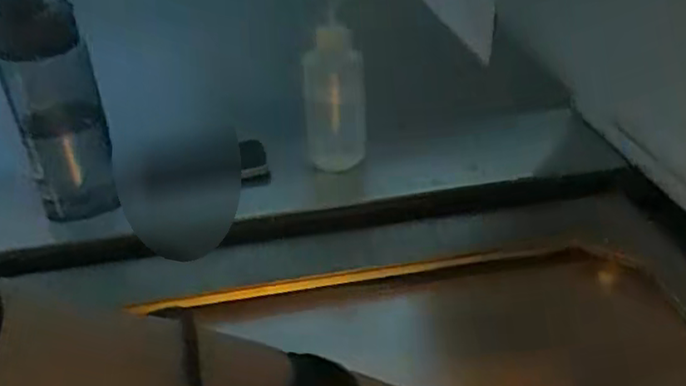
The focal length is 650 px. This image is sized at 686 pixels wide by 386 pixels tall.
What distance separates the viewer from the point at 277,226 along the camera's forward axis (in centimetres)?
72.5

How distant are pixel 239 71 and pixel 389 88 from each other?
0.223m

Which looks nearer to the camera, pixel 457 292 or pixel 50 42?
pixel 50 42

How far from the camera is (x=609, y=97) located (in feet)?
2.819

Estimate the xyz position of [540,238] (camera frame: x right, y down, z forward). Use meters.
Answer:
(0.217, 0.050, 0.714)

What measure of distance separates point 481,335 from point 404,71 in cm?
35.8

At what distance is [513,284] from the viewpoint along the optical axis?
2.340ft

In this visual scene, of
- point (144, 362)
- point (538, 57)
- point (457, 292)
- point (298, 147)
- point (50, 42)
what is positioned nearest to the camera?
point (144, 362)

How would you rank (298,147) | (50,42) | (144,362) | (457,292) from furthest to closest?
1. (298,147)
2. (457,292)
3. (50,42)
4. (144,362)

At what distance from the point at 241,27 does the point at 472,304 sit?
41.1 centimetres

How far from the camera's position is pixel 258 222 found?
728mm

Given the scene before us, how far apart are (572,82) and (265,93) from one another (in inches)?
15.73

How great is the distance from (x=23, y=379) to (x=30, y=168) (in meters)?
0.482

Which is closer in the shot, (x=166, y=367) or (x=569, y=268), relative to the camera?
(x=166, y=367)

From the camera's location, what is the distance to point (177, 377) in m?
0.283

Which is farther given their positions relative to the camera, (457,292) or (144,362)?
(457,292)

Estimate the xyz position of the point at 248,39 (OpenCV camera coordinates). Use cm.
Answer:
(-11.2, -18.2, 76.5)

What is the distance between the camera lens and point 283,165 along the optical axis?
0.922m

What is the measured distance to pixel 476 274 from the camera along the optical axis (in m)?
0.708

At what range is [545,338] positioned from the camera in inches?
28.30

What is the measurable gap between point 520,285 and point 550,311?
42mm

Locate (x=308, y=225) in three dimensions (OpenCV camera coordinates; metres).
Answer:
(-0.039, 0.037, 0.726)

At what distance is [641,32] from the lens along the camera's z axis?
74.3 centimetres
